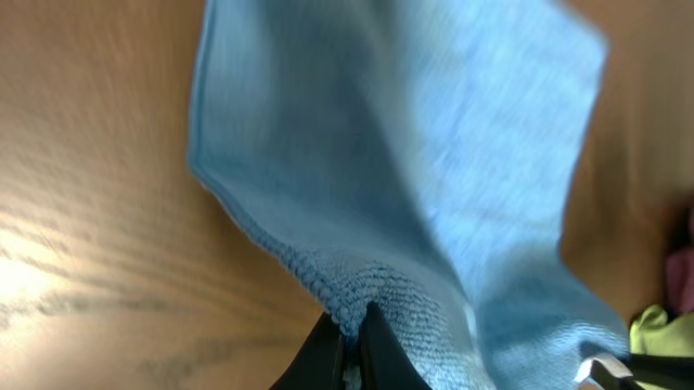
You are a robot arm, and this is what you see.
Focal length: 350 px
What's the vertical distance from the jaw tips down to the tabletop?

The tips are 9.9 centimeters up.

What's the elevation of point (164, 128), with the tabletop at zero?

Its height is 0.0 centimeters.

